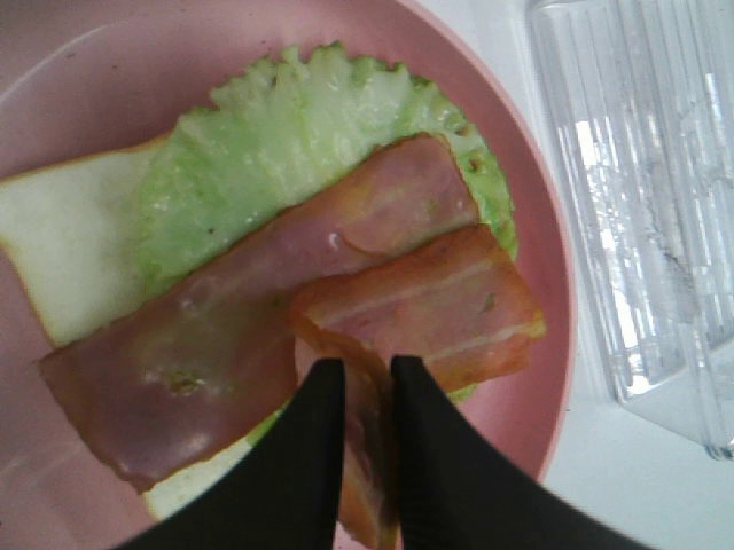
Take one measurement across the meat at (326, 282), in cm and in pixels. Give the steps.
Physical size ≈ 12.5 cm
Edges: (81, 435), (469, 194)
Size in the image = √((469 − 81)² + (435 − 194)²) = 457 px
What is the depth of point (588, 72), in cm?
24.2
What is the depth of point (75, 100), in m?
0.15
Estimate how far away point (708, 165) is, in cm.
27.7
